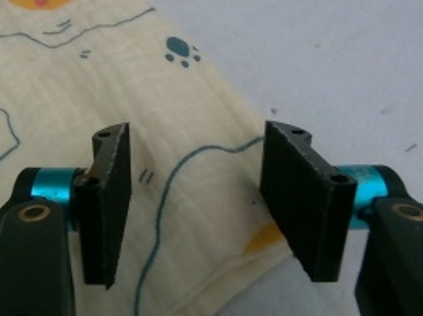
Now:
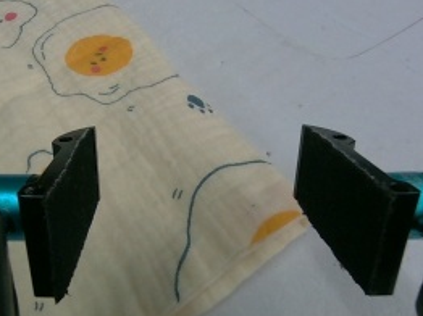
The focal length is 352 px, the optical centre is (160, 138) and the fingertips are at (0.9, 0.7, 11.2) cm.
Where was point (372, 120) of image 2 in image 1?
[416, 62]
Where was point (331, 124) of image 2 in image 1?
[360, 70]
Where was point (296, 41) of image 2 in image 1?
out of view
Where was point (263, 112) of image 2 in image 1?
[268, 56]
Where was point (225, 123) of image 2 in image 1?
[215, 76]
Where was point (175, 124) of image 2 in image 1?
[146, 80]
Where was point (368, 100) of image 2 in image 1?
[410, 36]
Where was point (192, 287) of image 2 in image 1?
[160, 308]
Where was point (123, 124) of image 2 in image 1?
[75, 76]
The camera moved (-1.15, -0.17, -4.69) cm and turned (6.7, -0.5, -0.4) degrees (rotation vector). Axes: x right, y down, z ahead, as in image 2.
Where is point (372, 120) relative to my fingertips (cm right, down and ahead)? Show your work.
Same point in image 1: (416, 62)
Lens distortion: small
Without the rotation = (416, 62) rotated by (-6.7, 0.5, 0.4) degrees = (416, 106)
Parallax in x = 416 - 372 = 44 px
Pixels from centre = 416 - 160 = 256 px
Depth = (focal length * move right - pixels from centre * move ahead) / parallax = (352 * (-1.15) - 256 * (-4.69)) / 44 = (-404.8 - (-1200.64)) / 44 = 795.84 / 44 = 18.1 cm
Right of the camera = (x - centre x) * depth / focal length = (372 - 160) * 18.1 / 352 = 10.9 cm
Down from the camera = (y - centre y) * depth / focal length = (120 - 138) * 18.1 / 352 = -0.9 cm
From the fingertips = (right, down, depth) - fingertips = (10.9, -0.9, 18.1) - (0.9, 0.7, 11.2) = (10.0, -1.6, 6.9) cm
Between the fingers? no
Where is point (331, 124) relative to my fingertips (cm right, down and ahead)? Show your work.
Same point in image 1: (360, 70)
Lens distortion: small
Without the rotation = (360, 70) rotated by (-6.7, 0.5, 0.4) degrees = (361, 113)
Parallax in x = 361 - 331 = 30 px
Pixels from centre = 361 - 160 = 201 px
Depth = (focal length * move right - pixels from centre * move ahead) / parallax = (352 * (-1.15) - 201 * (-4.69)) / 30 = (-404.8 - (-942.69)) / 30 = 537.89 / 30 = 17.9 cm
Right of the camera = (x - centre x) * depth / focal length = (331 - 160) * 17.9 / 352 = 8.7 cm
Down from the camera = (y - centre y) * depth / focal length = (124 - 138) * 17.9 / 352 = -0.7 cm
From the fingertips = (right, down, depth) - fingertips = (8.7, -0.7, 17.9) - (0.9, 0.7, 11.2) = (7.8, -1.4, 6.7) cm
Between the fingers? no
